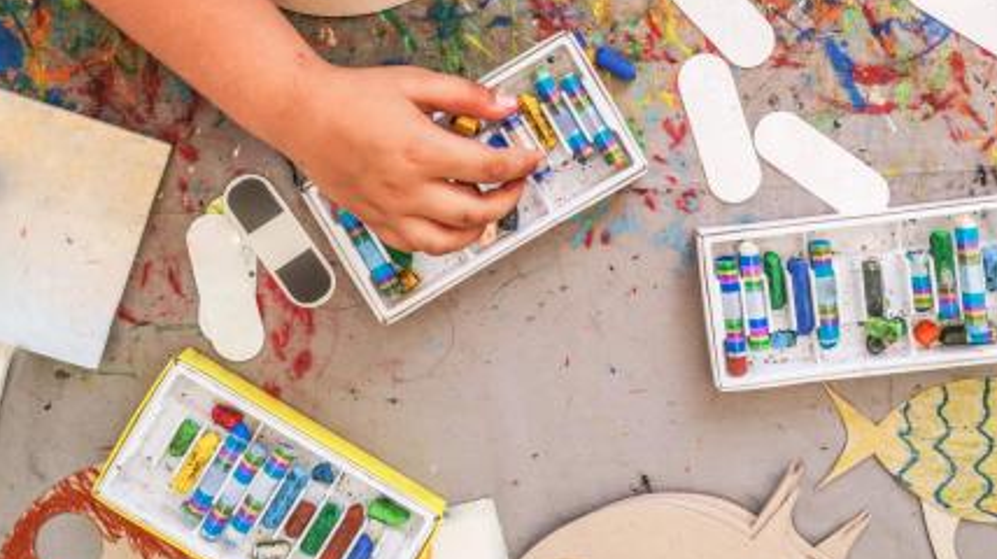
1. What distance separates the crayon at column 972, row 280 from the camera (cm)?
About 78.7 centimetres.
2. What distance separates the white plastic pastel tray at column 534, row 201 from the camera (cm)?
About 79.1 centimetres.
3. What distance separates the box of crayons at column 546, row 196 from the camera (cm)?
About 79.1 centimetres.
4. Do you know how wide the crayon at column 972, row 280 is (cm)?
About 1.3 centimetres.
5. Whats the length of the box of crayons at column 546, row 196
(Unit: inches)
About 6.1 inches.
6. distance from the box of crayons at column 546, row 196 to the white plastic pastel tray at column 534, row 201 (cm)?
About 0.6 centimetres.
